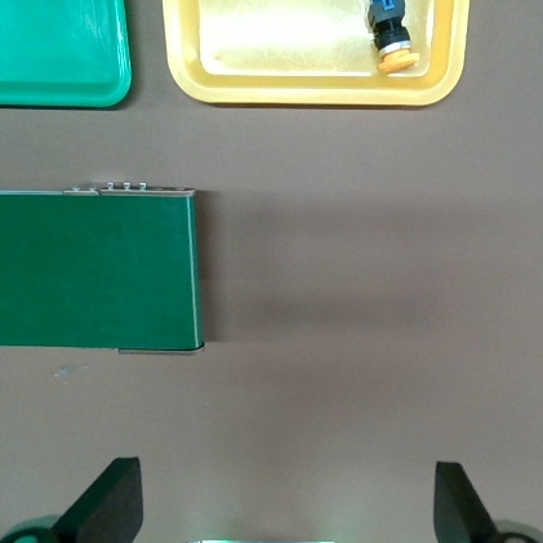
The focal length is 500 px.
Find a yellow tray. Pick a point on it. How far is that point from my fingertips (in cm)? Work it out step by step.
Where the fingertips would meet: pixel (292, 474), depth ≈ 16.4 cm
Yellow tray: pixel (249, 41), depth ≈ 46.0 cm
Ahead = object depth - fingertip depth = 46.0 - 16.4 = 29.6 cm
Right of the fingertips ≈ -6.0 cm
Down from the fingertips ≈ -29.2 cm
Total distance = √(ahead² + right² + down²) = √(29.6² + (-6.0)² + (-29.2)²) = 42.0 cm
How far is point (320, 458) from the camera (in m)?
0.62
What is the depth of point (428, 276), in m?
0.54
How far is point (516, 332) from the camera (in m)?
0.56
